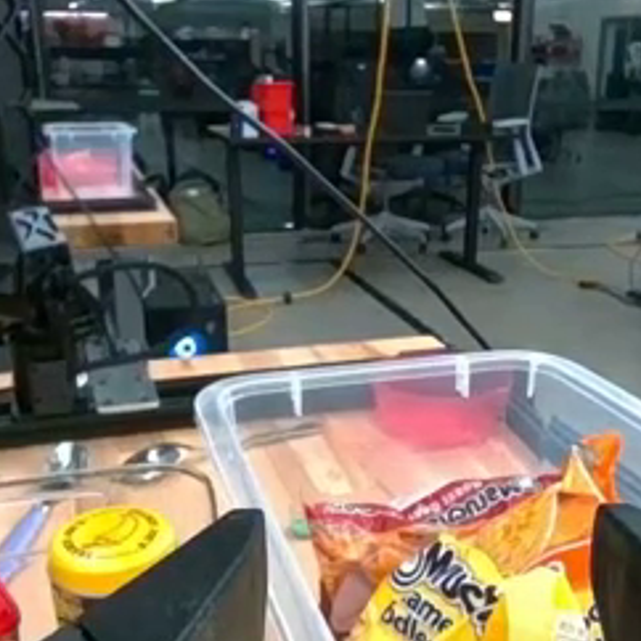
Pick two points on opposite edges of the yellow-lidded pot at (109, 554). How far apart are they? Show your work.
True size ≈ 4.9 cm
Opposite edges: (50, 584), (157, 511)
Size in the image = √((157 - 50)² + (584 - 511)²) = 130 px
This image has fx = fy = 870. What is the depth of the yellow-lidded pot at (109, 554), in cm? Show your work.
Depth = focal length · true size / size in the image = 870 · 4.9 / 130 = 32.8 cm
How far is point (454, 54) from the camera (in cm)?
457.7
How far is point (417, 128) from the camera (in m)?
4.510
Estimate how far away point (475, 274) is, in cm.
461.5
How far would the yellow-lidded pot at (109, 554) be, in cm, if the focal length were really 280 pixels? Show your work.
Depth = focal length · true size / size in the image = 280 · 4.9 / 130 = 10.6 cm
